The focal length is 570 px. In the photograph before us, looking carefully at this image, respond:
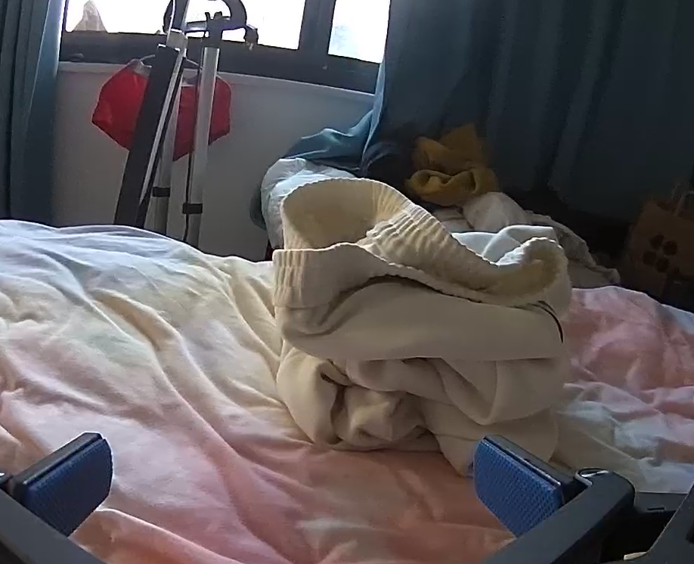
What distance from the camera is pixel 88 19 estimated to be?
1546 mm

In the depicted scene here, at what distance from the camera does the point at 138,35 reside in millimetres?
1542

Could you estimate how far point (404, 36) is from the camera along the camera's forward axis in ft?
4.82

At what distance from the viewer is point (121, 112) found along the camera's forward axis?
4.506 ft

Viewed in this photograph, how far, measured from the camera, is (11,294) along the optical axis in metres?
0.44

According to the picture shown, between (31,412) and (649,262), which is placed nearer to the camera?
(31,412)

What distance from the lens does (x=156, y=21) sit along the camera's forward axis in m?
1.61

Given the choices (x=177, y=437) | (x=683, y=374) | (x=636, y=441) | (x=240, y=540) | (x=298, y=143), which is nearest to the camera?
(x=240, y=540)

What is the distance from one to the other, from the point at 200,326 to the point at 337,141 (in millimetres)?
1085

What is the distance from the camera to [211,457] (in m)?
0.34

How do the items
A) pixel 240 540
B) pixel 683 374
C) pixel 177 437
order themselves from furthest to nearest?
1. pixel 683 374
2. pixel 177 437
3. pixel 240 540

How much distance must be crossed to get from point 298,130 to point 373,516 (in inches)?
57.95

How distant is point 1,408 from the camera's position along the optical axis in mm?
316

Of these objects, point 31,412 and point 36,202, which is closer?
point 31,412

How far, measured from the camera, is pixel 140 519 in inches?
10.63

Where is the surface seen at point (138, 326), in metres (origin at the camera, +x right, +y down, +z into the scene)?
(-0.178, 0.037, 0.460)

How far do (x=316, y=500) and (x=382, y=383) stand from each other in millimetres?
95

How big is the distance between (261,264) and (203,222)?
3.391 feet

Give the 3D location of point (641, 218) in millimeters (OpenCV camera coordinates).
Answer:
(970, -214, 1667)

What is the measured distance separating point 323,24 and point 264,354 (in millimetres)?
1524

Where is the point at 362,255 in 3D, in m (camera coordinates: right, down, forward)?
(0.011, -0.018, 0.394)

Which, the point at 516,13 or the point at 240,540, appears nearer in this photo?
the point at 240,540

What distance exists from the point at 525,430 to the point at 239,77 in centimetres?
149.3
